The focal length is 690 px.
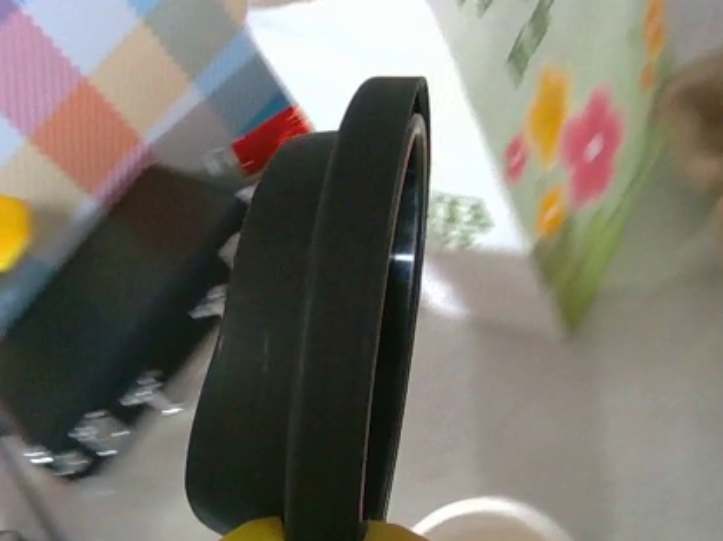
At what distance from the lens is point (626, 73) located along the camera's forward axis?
16.51 inches

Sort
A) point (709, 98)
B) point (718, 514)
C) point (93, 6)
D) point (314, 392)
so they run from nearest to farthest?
point (314, 392) → point (718, 514) → point (709, 98) → point (93, 6)

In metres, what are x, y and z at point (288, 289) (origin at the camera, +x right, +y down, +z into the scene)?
(-0.009, 0.003, 0.088)

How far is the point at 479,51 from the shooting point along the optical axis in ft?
0.995

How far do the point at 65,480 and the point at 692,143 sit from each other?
0.555m

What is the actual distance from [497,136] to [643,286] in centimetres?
18.1

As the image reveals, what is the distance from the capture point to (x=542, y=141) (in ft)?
1.193

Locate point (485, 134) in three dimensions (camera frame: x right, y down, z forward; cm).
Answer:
(5.6, -6.2, 32.1)

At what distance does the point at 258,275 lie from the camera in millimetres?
88

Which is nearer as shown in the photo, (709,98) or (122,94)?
(709,98)

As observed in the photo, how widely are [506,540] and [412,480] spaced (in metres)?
0.146

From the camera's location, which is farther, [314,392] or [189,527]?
[189,527]

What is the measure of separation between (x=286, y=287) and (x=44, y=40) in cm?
68.8

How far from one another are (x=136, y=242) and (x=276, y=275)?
0.593 metres

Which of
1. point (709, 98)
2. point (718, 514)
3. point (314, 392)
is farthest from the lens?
point (709, 98)

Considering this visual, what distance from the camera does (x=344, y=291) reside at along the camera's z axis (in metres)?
0.074

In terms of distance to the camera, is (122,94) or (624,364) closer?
(624,364)

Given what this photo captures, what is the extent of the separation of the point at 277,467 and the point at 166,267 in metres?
0.535

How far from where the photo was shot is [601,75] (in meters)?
0.397

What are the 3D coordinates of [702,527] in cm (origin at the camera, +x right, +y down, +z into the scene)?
(17.3, 13.1, 34.7)

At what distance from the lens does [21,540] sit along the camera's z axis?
0.557 m

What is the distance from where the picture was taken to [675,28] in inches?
22.86

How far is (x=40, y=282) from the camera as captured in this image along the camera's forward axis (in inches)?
28.73
